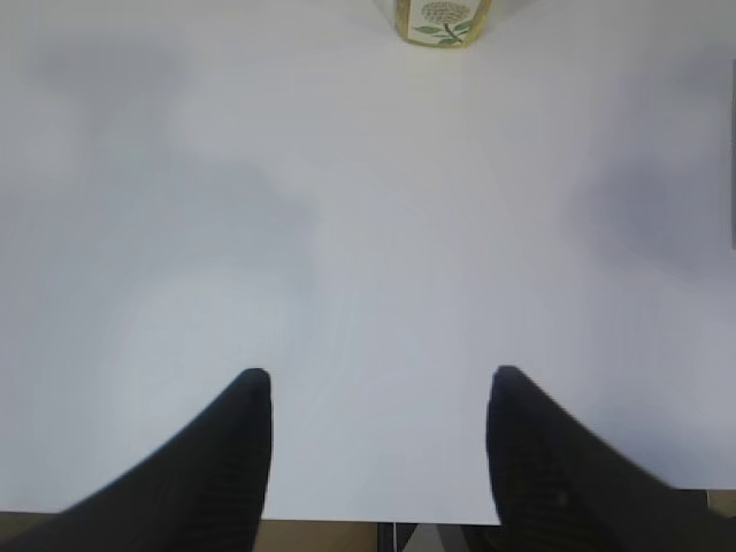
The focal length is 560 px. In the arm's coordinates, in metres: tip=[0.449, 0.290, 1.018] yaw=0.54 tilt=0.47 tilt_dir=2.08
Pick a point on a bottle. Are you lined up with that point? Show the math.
Bottle: at (441, 23)
Going straight down, the gripper lands at: (367, 346)
Error right in the image: about 0.045 m
Error up in the image: about 0.202 m
Image right, in the arm's axes = (cos(yaw), sin(yaw)) = (cos(0.54), sin(0.54)) = (0.858, 0.514)
Image up, in the arm's axes = (-sin(yaw), cos(yaw)) = (-0.514, 0.858)
Move = error right * image right + error up * image up = 0.045 * (0.858, 0.514) + 0.202 * (-0.514, 0.858) = (-0.065, 0.196) m
New position = tip + move = (0.449, 0.290) + (-0.065, 0.196) = (0.384, 0.486) m
Distance to move = sqrt((-0.065)^2 + 0.196^2) = 0.206 m
Lined up (within 0.02 m)? 0.206 >= 0.02, so no
